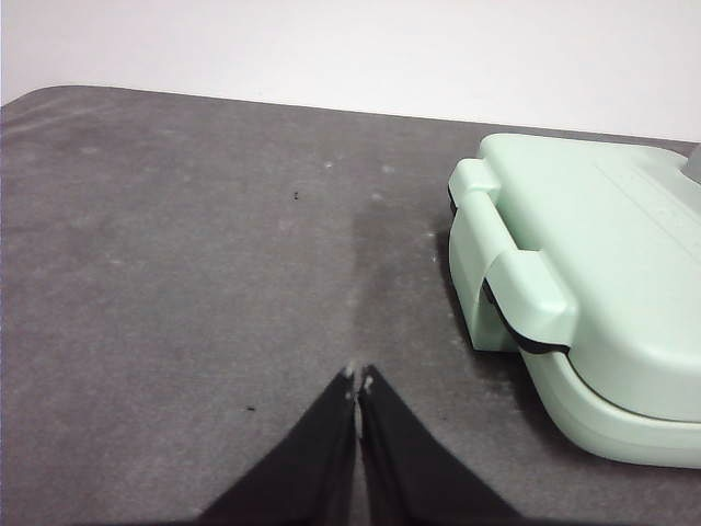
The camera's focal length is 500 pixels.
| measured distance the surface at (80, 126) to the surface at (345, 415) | 567 mm. |
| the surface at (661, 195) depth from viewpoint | 308 mm. |
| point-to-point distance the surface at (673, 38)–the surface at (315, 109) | 483 mm. |
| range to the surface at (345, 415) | 94 mm. |
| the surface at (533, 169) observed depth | 327 mm. |
